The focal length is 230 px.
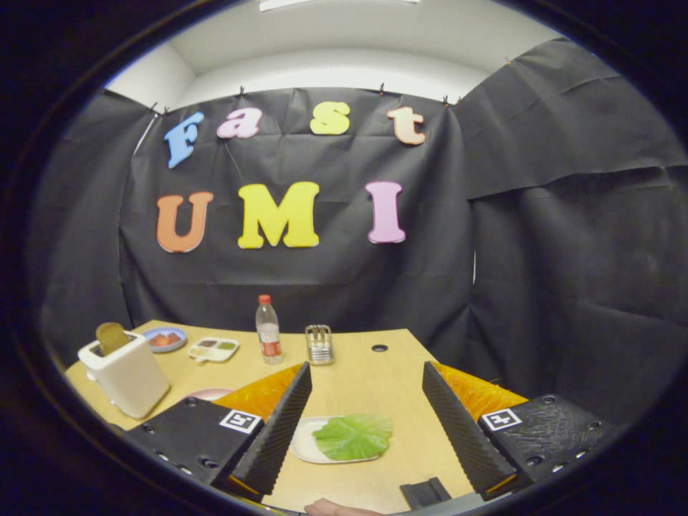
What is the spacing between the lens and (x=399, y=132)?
0.96 m

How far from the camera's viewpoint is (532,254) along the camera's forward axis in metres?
0.61

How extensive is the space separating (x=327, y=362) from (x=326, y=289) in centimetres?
41.4

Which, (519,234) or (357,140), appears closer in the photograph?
(519,234)

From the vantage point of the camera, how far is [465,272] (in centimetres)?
94.7

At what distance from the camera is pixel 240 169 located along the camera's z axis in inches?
36.07

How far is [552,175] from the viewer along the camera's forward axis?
479mm

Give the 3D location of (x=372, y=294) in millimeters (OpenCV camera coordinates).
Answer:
(122, 185, 994)

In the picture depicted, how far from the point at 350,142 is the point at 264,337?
0.99m

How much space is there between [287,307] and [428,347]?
699 mm

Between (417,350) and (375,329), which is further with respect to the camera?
(375,329)

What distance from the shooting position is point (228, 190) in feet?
3.00

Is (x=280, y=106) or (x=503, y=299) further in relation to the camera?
(x=280, y=106)

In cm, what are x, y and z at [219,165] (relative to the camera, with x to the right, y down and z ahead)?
(-61.2, -50.5, 90.0)

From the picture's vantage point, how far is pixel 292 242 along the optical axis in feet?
3.14

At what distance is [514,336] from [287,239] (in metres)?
1.03

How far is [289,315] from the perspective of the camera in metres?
0.94

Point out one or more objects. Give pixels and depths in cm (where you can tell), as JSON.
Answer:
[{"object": "pink plate", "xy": [210, 394], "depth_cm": 35.4}, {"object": "small metal rack", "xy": [319, 345], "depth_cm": 60.2}, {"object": "green leaf", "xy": [354, 436]}, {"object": "white tray", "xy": [301, 446]}, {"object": "red cap", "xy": [265, 299], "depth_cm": 59.2}, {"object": "divided white dish", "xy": [213, 348], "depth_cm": 61.5}]
